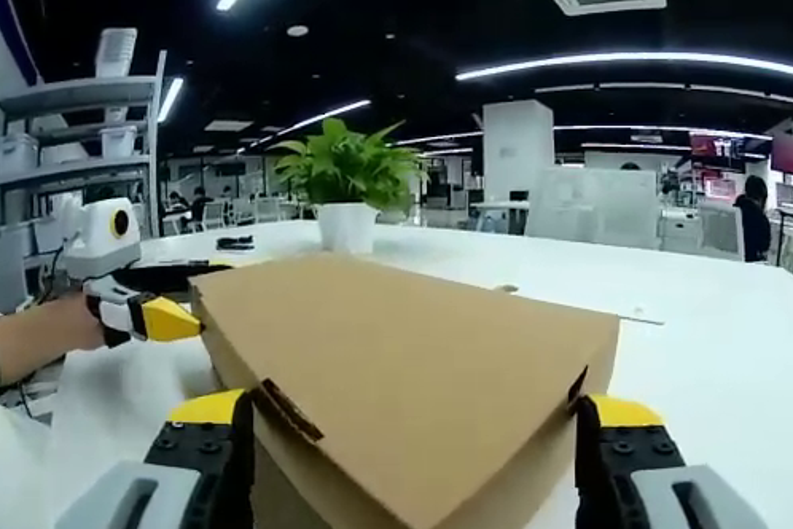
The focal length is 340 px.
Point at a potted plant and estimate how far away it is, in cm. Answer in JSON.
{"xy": [346, 171], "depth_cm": 75.5}
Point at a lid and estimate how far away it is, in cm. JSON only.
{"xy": [419, 378], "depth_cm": 11.4}
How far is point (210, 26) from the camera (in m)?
2.306
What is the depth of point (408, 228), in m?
1.373
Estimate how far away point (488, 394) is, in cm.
10.2
